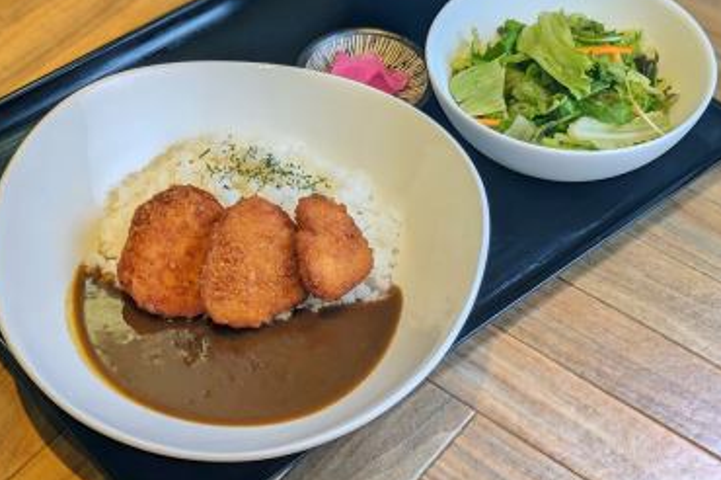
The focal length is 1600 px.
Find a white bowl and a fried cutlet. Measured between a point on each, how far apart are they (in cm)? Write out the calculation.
White bowl: pixel (262, 110), depth ≈ 77.8 cm
Fried cutlet: pixel (168, 250), depth ≈ 70.6 cm
Gap in the image plane ≈ 7.8 cm
Depth gap = 77.8 - 70.6 = 7.2 cm
Total distance = sqrt(gap in the image plane^2 + depth gap^2) = sqrt(7.8^2 + 7.2^2) = 10.6 cm
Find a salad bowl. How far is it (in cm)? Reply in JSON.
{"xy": [589, 2], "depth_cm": 83.8}
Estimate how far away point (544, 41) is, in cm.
80.0
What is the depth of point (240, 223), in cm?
70.3
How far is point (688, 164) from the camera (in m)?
0.786
